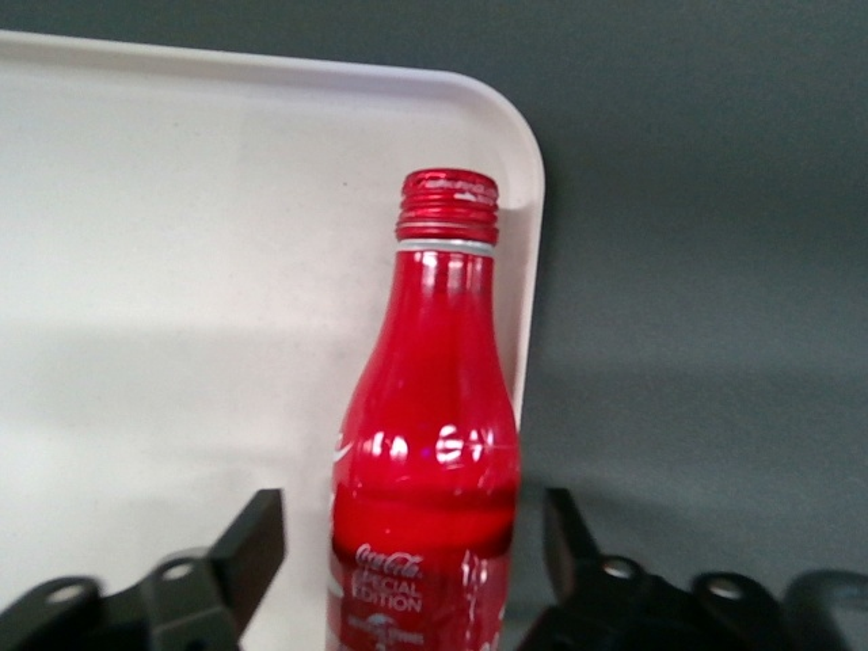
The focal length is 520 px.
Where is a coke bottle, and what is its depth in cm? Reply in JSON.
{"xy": [434, 449], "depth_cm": 13.5}
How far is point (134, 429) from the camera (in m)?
0.178
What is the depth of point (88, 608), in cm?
9.3
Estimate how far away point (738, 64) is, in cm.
17.5
